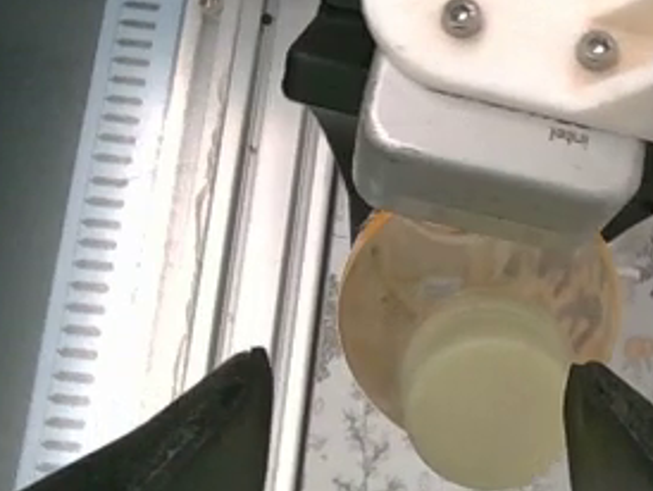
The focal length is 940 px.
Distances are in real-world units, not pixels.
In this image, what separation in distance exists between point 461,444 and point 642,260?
1.172 ft

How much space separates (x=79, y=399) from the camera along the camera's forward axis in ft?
1.521

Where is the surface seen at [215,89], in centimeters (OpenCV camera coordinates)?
(-5.7, -8.2, 50.4)

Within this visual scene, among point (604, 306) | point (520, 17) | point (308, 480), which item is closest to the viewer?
point (520, 17)

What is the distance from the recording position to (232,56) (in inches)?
20.04

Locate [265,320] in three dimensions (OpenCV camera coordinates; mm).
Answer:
(-29, 38, 474)

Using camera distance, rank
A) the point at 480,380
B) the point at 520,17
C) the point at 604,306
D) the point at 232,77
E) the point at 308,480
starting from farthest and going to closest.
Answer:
1. the point at 232,77
2. the point at 308,480
3. the point at 604,306
4. the point at 480,380
5. the point at 520,17

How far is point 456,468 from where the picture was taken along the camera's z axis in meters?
0.162

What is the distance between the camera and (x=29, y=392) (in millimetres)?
464

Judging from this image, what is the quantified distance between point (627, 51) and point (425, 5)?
30 mm

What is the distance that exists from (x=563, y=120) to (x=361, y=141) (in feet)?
0.097

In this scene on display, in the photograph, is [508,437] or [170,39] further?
[170,39]

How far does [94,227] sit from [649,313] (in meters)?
0.289

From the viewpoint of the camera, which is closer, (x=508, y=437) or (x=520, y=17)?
(x=520, y=17)

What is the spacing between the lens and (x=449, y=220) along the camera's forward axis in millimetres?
151

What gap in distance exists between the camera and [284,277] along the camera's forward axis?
1.575ft

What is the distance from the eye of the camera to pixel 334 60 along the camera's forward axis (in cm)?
19.0

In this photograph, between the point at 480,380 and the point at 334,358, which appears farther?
the point at 334,358

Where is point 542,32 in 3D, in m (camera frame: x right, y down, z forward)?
(0.031, -0.031, 0.132)

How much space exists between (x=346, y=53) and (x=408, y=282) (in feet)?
0.158

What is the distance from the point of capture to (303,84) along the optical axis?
0.636 feet

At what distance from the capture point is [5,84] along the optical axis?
50.2 cm

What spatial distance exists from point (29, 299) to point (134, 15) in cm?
16.0
